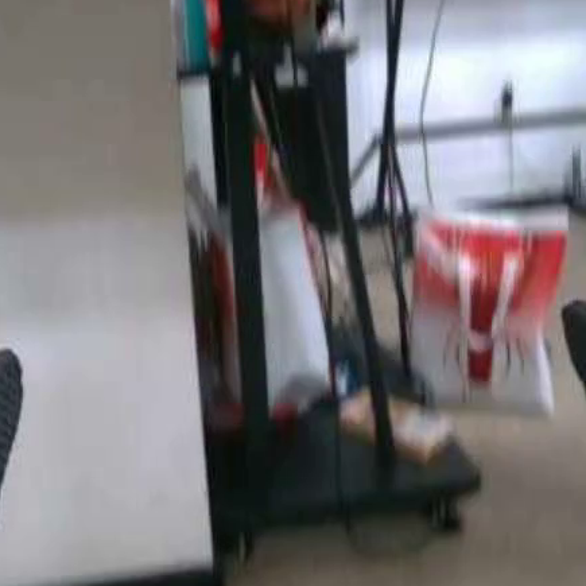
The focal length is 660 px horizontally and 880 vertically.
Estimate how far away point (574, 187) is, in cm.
299.5
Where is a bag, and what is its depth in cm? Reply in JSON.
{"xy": [486, 272], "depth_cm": 130.0}
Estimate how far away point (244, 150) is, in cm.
93.3
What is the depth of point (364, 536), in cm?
103.5
